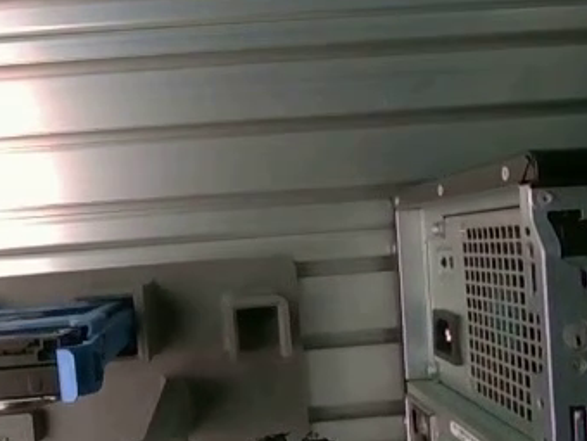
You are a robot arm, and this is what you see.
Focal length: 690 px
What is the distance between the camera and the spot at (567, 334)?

21.1 cm

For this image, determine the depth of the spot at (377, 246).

38.1 cm

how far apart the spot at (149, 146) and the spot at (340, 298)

13.4 cm

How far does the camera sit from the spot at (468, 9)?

39.0 cm

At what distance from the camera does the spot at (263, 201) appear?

37.5 cm

